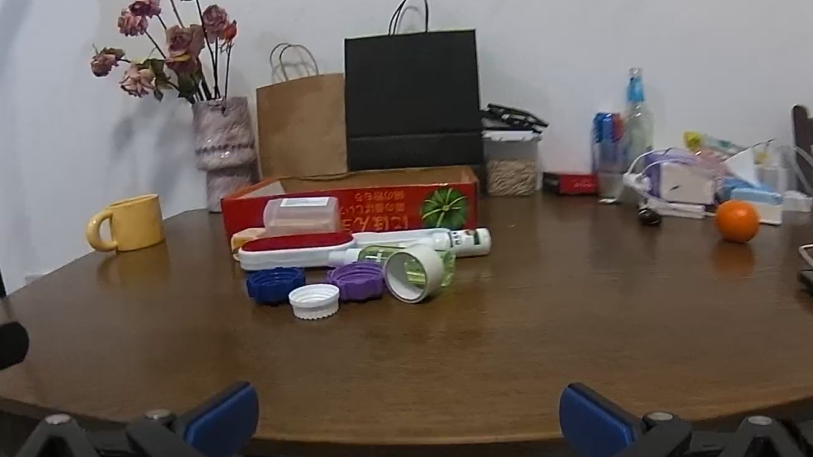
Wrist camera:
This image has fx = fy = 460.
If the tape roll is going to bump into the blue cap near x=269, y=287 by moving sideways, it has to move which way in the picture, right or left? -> left
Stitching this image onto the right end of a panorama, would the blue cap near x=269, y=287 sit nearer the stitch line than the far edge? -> yes
